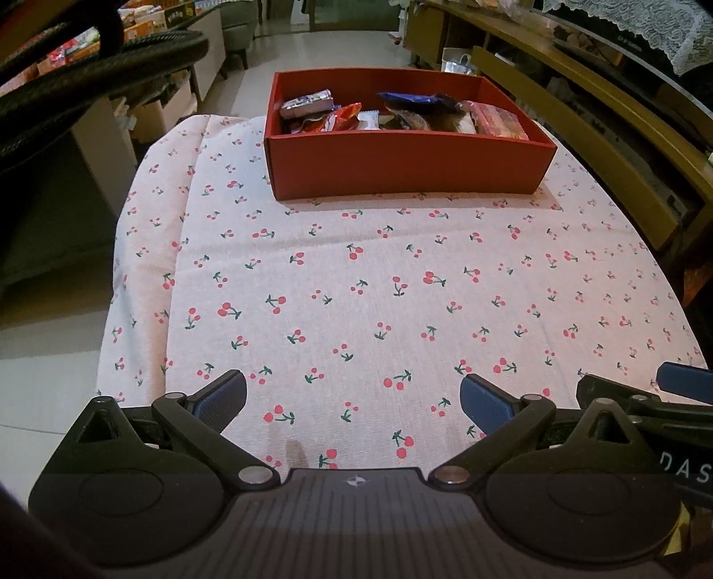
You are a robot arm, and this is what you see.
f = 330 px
Operator: The surface at 444,30: more than 400 mm from the lens or not?
A: No B: Yes
Robot: B
Operator: What depth would a depth sensor at the camera report for the cherry-print tablecloth near 357,276?
A: 127 mm B: 257 mm
Robot: B
Operator: Depth comparison between the surface at 487,389 and the surface at 642,323: which is farther?
A: the surface at 642,323 B: the surface at 487,389
Robot: A
Operator: What's the camera's distance to the surface at 379,295?
A: 248 mm B: 482 mm C: 937 mm D: 128 mm
Robot: A
Operator: Can you see whether the red box near 406,165 or the surface at 70,271 is farther from the camera?
A: the surface at 70,271 B: the red box near 406,165
Robot: A
Operator: I'd like to know the distance between the cherry-print tablecloth near 357,276 and the surface at 194,422.
A: 413 mm B: 193 mm
Robot: B
Operator: What distance is there between the surface at 642,323 and the red box near 406,165?
A: 1379 mm B: 631 mm C: 288 mm
Robot: C
